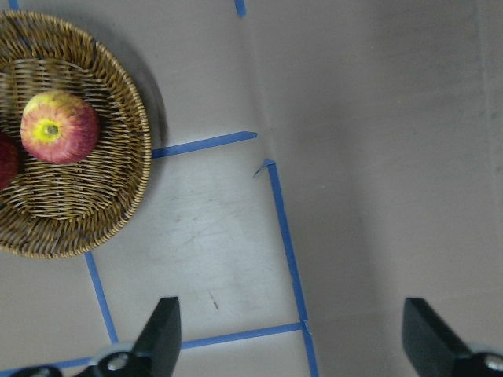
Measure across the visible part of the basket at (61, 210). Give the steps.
Real size ≈ 22.9 cm
Edges: (75, 27), (75, 255)
Size in the image = 255 − 27 = 228 px
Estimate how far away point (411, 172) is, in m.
0.397
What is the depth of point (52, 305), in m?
0.444
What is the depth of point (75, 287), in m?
0.438
